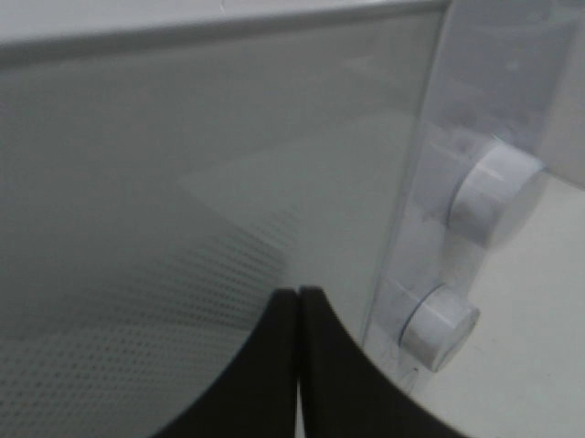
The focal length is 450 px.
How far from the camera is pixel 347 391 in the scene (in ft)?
0.239

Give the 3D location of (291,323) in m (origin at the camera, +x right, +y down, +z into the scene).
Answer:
(0.000, 0.027, 0.097)

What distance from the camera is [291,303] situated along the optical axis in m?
0.106

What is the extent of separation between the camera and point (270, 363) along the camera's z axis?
0.082 meters

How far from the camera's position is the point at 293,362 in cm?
9.5

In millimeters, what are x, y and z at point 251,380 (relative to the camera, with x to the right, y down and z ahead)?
(-7, 31, 77)

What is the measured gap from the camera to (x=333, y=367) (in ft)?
0.263

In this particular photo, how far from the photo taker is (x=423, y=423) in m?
0.063

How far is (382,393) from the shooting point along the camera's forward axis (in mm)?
72

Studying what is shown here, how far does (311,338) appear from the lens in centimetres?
9.1

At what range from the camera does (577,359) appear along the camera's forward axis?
347 mm
